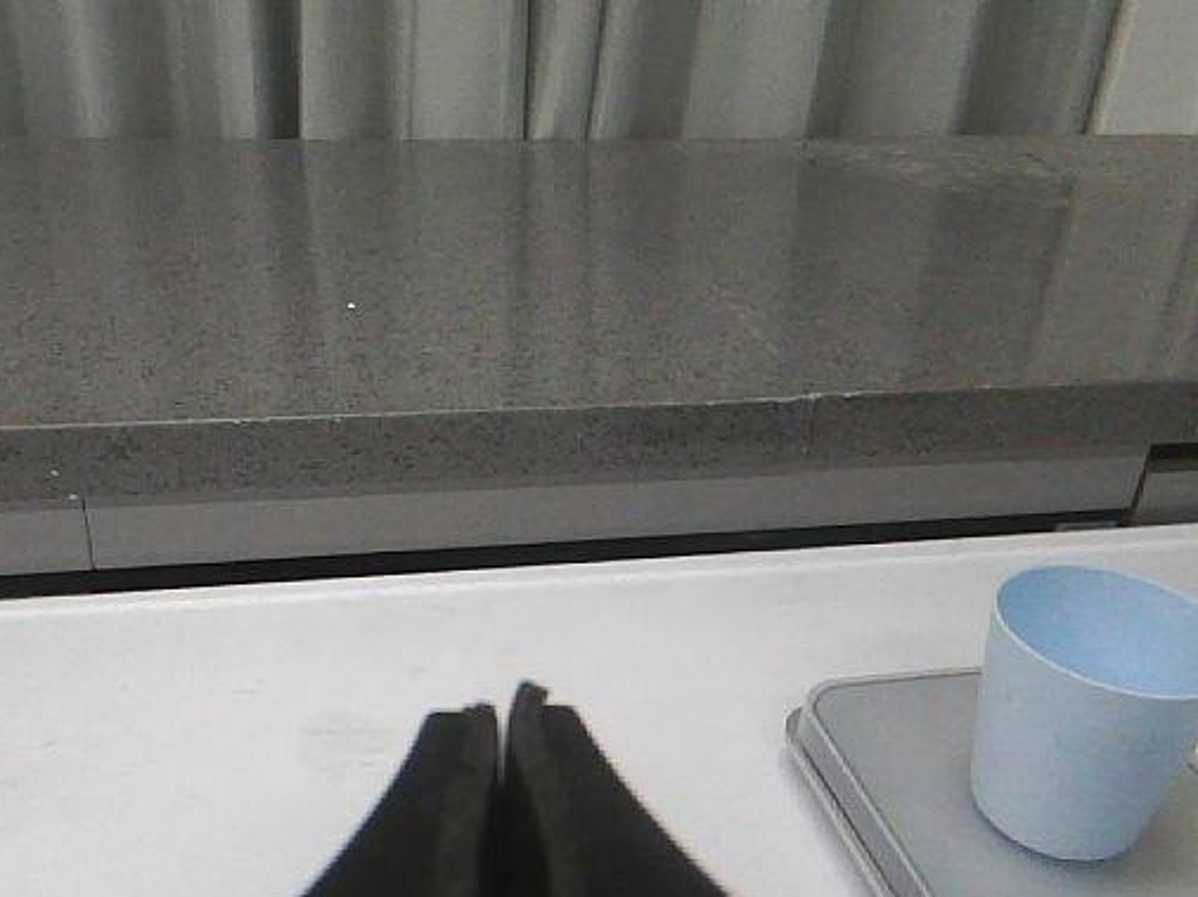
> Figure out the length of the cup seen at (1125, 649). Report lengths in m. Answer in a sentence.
Physically, the cup seen at (1125, 649) is about 0.100 m in length.
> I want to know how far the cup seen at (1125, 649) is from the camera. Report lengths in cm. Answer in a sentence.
The estimated depth of the cup seen at (1125, 649) from the camera is 41.0 cm.
